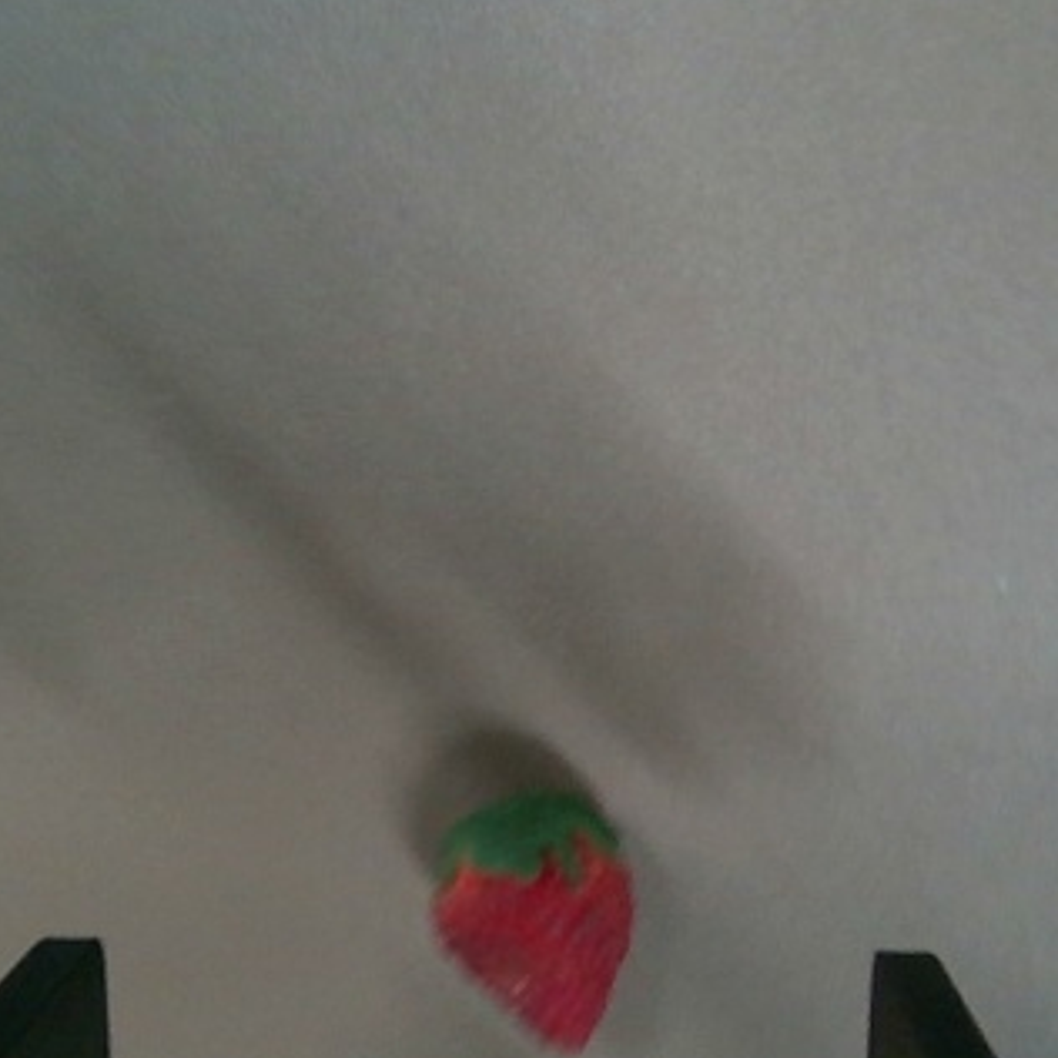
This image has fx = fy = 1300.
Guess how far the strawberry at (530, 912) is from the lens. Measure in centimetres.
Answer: approximately 18.6 centimetres
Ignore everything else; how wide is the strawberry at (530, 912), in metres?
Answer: approximately 0.033 metres
